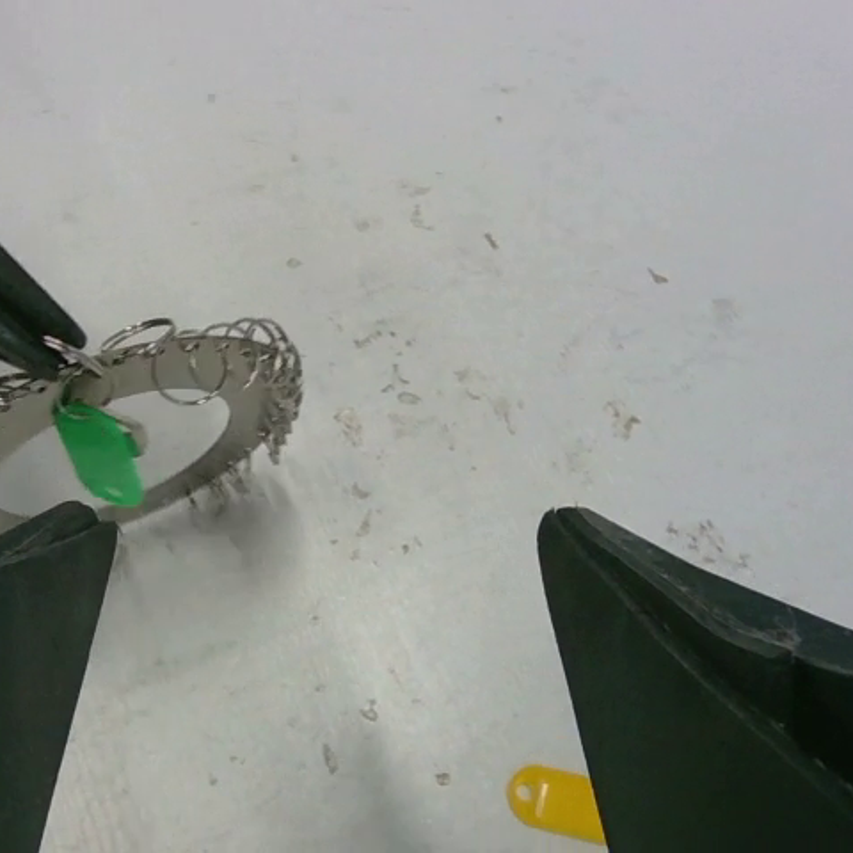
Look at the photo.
Q: With respect to the green key at (100,445), does the yellow-tagged key at (550,795) appear down or up in the frame?
A: Down.
Q: Looking across the image horizontally, which side of the green key at (100,445) are the gripper fingers on?
A: Right.
Q: Horizontally in the photo, is the path from the yellow-tagged key at (550,795) to the green key at (100,445) to the right or to the left?
A: Left.
